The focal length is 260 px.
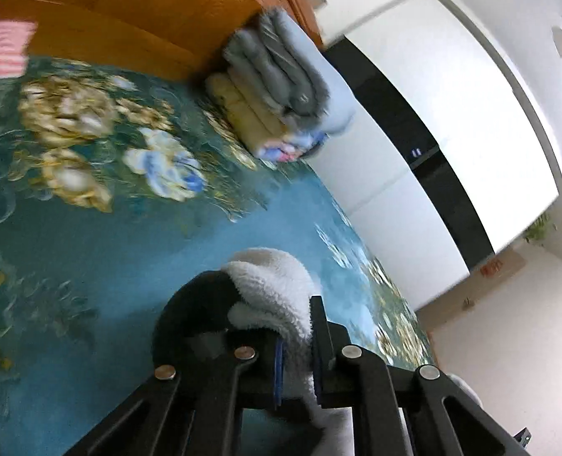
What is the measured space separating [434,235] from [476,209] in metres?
0.419

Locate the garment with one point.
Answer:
(271, 284)

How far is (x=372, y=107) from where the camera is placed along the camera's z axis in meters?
1.583

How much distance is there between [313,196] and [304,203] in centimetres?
12.5

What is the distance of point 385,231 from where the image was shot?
1809mm

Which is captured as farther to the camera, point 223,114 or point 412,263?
point 412,263

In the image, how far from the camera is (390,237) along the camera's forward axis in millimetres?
1814

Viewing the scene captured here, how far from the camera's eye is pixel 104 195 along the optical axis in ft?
0.877

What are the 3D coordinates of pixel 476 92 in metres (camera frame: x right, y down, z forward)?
(1.428, -1.032, 1.278)

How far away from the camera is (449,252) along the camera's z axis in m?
1.709

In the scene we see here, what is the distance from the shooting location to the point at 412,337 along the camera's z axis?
97.1 cm

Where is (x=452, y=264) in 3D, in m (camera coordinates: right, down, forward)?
(1.394, 0.289, 1.727)

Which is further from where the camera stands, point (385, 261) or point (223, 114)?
point (385, 261)

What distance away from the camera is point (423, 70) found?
1.375 meters

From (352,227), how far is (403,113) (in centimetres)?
103.3

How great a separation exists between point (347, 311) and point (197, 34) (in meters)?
0.917

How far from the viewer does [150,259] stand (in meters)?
0.279

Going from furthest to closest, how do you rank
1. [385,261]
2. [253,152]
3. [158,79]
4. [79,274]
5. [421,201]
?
[421,201]
[385,261]
[253,152]
[158,79]
[79,274]

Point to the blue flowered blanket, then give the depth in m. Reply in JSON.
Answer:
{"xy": [86, 218], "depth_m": 0.230}
